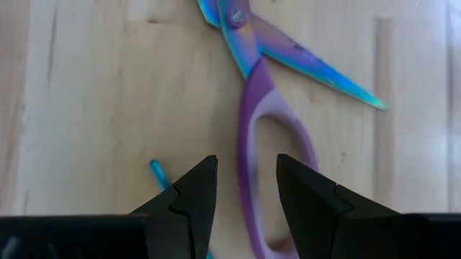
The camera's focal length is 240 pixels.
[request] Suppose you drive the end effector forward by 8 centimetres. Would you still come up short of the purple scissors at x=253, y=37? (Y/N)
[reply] N
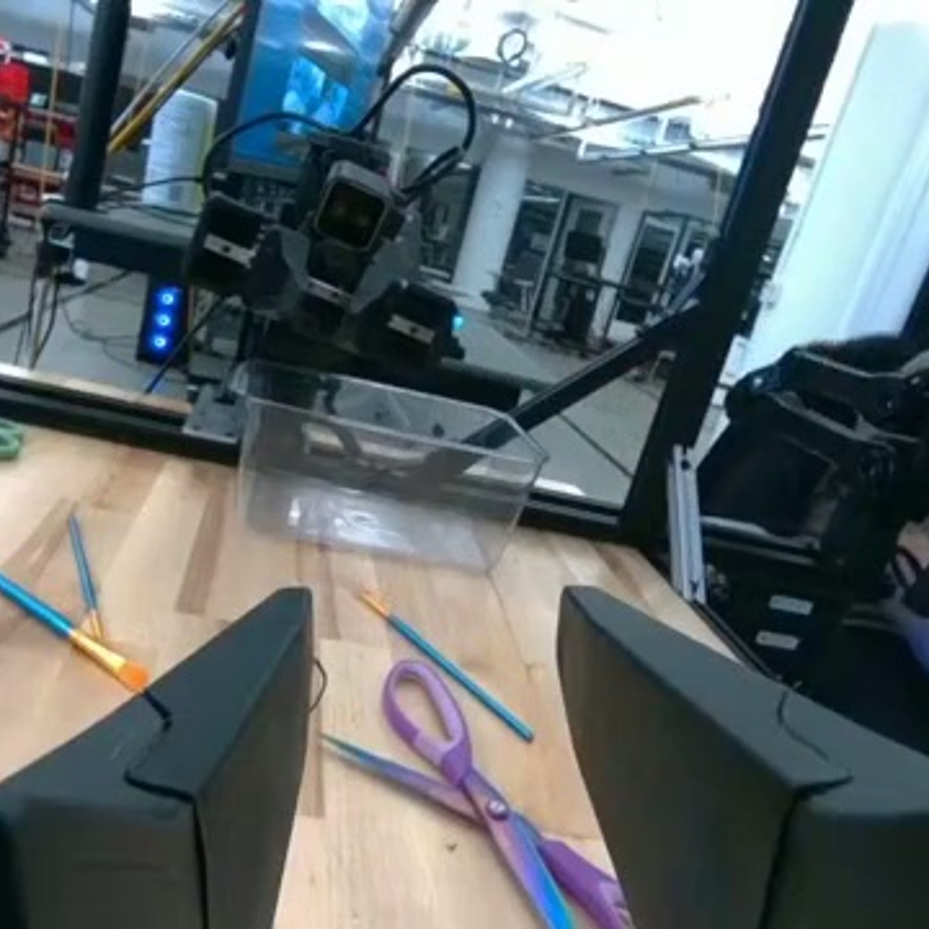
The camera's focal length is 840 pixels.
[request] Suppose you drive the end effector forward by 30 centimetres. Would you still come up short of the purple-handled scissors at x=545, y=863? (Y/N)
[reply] N
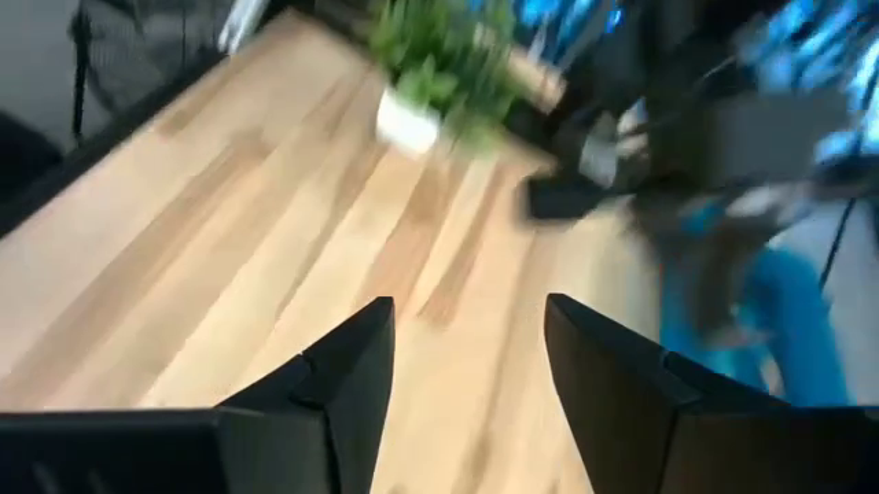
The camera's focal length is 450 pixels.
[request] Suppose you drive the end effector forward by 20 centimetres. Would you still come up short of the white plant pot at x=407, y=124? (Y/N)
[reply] Y
